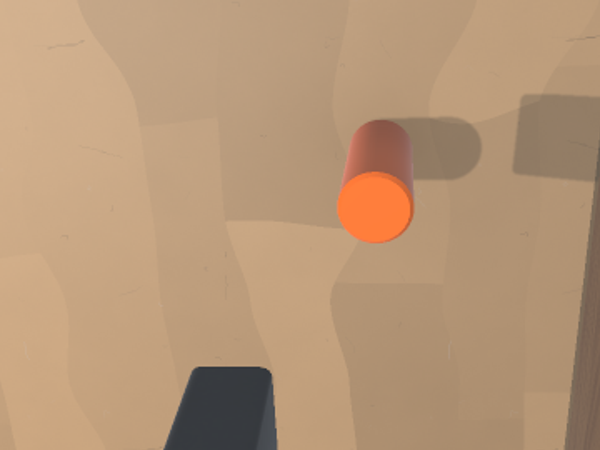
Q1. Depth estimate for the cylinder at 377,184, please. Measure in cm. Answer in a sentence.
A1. It's about 19.9 cm away.

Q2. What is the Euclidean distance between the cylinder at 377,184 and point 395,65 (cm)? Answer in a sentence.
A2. It comes to 5.7 cm.

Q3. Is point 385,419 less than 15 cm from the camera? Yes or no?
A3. no

